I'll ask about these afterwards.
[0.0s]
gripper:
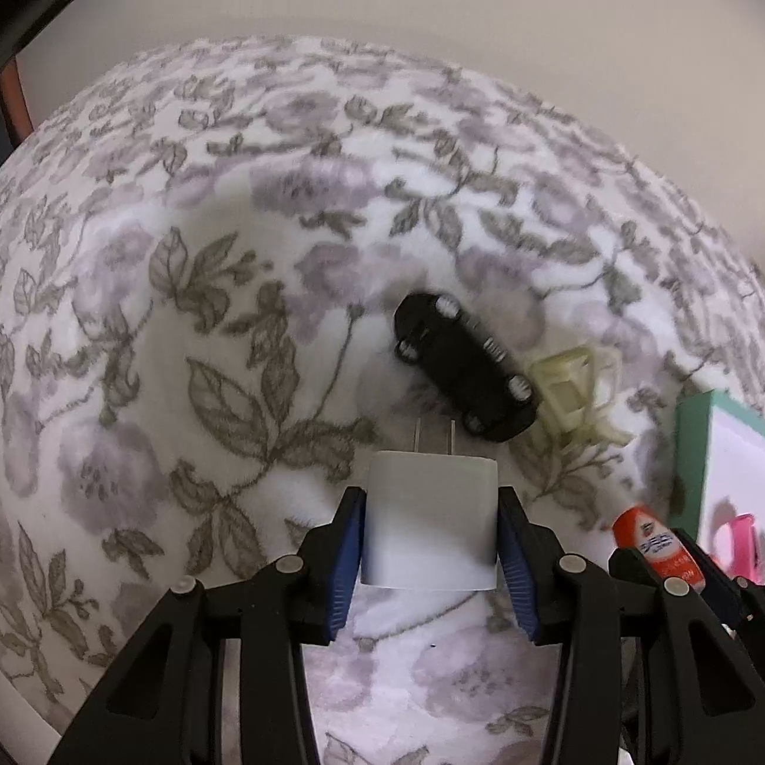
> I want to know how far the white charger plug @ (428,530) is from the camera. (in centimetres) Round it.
About 10 cm.
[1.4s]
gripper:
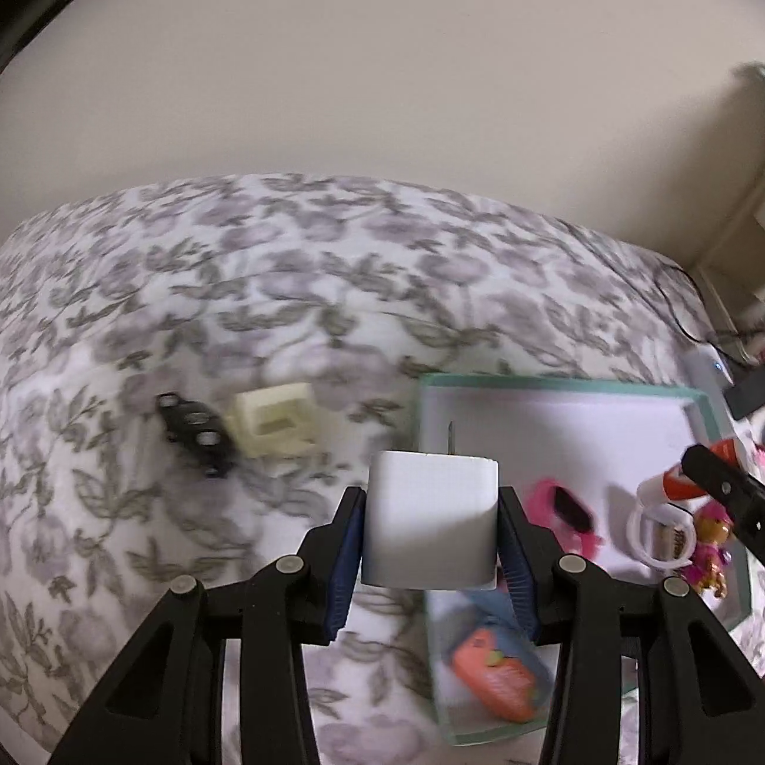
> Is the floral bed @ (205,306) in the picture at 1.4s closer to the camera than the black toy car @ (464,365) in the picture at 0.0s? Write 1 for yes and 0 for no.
0
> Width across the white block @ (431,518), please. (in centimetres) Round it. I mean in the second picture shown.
About 4 cm.
